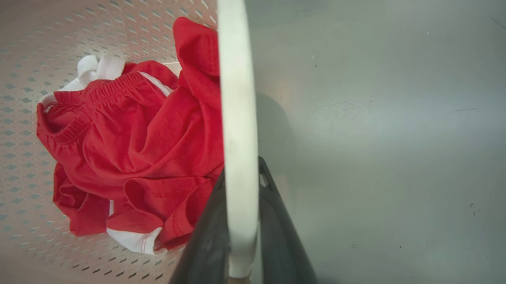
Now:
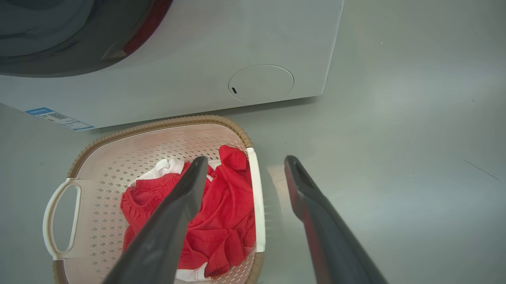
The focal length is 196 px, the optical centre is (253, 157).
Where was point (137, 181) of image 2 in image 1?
[57, 94]
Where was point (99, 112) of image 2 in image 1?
out of view
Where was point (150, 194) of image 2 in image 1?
[72, 116]
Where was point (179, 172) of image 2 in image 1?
[114, 77]
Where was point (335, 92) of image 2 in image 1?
out of view
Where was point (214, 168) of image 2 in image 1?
[177, 73]
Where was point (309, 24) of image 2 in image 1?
out of view
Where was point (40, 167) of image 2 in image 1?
out of view
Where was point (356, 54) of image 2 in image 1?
out of view
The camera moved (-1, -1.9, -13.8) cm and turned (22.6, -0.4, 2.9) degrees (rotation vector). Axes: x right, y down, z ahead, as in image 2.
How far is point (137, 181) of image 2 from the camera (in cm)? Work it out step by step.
Same point in image 1: (57, 94)
Lens distortion: too large to triangulate
Depth ≈ 36.7 cm
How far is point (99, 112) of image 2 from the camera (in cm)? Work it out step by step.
Same point in image 1: out of view, so can't triangulate
Depth ≈ 39.4 cm
